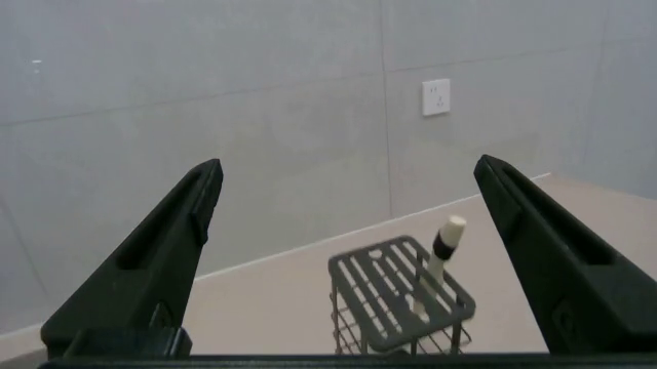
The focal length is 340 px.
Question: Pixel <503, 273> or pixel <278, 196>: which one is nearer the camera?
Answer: Pixel <503, 273>.

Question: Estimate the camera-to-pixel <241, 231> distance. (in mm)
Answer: ~760 mm.

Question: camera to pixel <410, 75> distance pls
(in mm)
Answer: ~847 mm.

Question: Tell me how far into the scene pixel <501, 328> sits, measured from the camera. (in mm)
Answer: ~519 mm.

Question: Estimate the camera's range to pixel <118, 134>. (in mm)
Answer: ~633 mm.

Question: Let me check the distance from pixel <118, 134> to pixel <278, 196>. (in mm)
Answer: ~345 mm.

